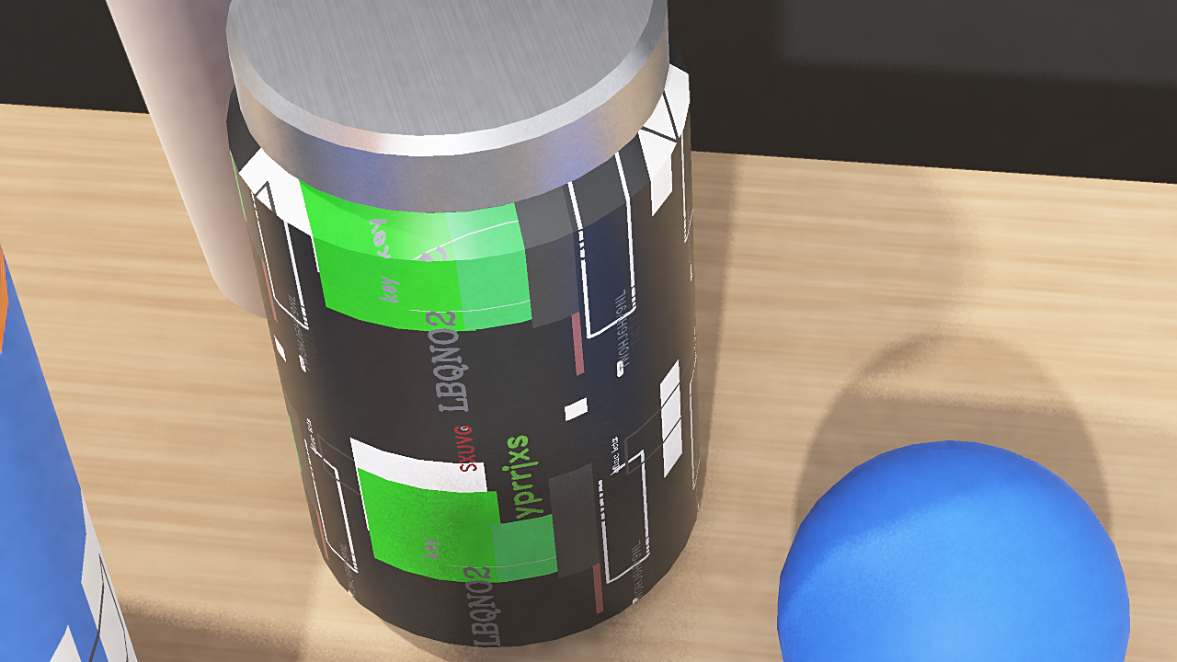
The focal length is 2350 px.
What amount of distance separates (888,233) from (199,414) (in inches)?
5.71

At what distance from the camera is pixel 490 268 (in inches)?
13.51

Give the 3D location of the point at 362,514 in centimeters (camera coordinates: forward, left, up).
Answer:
(39.4, 3.8, -3.1)

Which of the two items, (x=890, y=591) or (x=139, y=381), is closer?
(x=890, y=591)

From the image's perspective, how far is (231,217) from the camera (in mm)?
453

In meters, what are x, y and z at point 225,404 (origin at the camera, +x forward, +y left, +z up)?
(0.462, 0.071, -0.014)

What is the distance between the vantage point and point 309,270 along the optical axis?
0.354 m

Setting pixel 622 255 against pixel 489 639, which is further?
pixel 489 639

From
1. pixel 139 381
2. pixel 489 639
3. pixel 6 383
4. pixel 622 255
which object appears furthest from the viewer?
pixel 139 381

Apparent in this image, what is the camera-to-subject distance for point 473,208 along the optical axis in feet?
1.109

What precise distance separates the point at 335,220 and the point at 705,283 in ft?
0.479

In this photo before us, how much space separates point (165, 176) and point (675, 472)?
0.159 meters

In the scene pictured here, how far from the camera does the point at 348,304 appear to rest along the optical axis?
0.354 meters

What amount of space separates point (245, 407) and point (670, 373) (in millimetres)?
110

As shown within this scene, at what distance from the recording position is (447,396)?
1.191 ft

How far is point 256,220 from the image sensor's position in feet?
1.181

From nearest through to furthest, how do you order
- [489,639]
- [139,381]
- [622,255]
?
1. [622,255]
2. [489,639]
3. [139,381]

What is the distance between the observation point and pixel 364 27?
348 millimetres

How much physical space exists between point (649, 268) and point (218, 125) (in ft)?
0.351

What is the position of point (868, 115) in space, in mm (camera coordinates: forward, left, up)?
(702, -84, 64)

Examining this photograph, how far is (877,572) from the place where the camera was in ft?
1.181

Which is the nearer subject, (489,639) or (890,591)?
(890,591)
